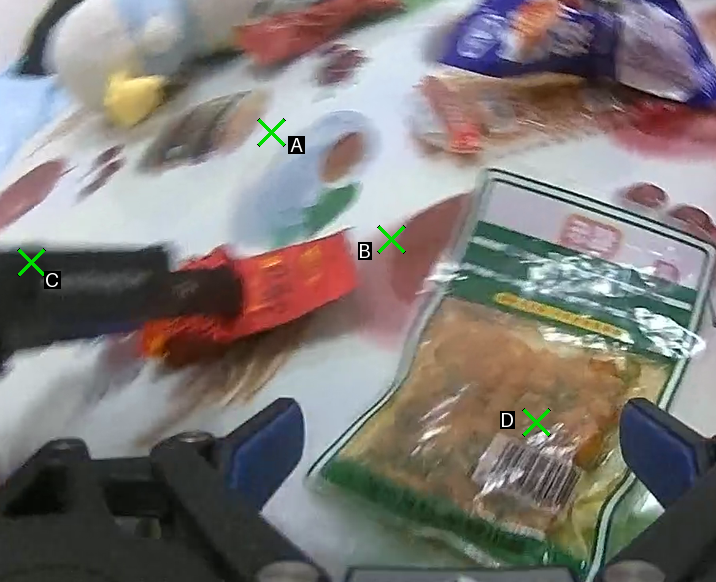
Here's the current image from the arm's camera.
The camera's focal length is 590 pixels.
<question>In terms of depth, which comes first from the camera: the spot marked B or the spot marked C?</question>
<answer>The spot marked C.</answer>
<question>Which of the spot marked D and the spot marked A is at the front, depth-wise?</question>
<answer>That's the spot marked D.</answer>
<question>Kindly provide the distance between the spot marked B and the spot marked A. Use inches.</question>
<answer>Close to 6.0 inches.</answer>
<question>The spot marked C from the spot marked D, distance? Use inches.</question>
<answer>approx 6.1 inches</answer>
